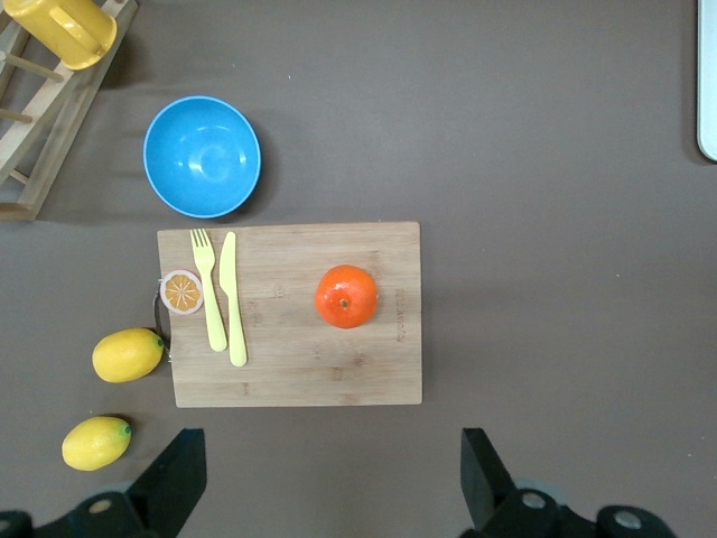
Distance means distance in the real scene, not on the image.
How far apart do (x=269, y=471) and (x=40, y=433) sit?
0.325 meters

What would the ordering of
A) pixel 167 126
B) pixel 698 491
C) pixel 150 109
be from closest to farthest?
1. pixel 167 126
2. pixel 150 109
3. pixel 698 491

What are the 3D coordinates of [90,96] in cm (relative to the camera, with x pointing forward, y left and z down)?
(52.5, 33.2, -21.6)

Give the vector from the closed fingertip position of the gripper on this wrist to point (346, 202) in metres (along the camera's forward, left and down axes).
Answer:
(0.378, 0.009, -0.152)

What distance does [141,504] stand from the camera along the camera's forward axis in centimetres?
11.2

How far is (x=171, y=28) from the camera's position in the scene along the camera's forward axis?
51.8cm

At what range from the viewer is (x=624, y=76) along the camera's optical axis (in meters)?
0.512

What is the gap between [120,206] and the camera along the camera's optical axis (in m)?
0.552

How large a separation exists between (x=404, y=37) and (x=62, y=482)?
75.6 centimetres

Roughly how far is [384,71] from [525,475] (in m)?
0.560

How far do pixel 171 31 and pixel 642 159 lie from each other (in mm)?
591

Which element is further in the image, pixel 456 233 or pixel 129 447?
pixel 129 447

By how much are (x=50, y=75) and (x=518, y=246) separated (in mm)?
562

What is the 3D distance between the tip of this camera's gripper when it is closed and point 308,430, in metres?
0.455

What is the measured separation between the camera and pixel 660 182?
52.8 cm

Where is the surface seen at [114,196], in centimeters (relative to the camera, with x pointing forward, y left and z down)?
(55.0, 31.6, -9.8)

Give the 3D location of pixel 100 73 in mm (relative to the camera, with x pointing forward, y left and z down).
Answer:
(517, 315, -241)

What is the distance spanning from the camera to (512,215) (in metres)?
0.539

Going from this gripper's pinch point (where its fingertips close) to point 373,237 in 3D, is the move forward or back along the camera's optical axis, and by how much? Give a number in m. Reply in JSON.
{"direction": "forward", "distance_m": 0.370}

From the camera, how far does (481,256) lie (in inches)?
21.56

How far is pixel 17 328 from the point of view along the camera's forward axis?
1.905 ft

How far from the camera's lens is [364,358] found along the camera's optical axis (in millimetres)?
558

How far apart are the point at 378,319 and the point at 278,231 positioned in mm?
166

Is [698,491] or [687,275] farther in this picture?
[698,491]

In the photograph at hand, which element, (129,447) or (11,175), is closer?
(11,175)

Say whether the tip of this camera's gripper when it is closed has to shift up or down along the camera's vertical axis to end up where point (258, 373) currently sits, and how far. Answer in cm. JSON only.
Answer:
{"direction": "down", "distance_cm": 6.8}

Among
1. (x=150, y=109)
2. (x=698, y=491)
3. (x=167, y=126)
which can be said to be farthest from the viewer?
(x=698, y=491)
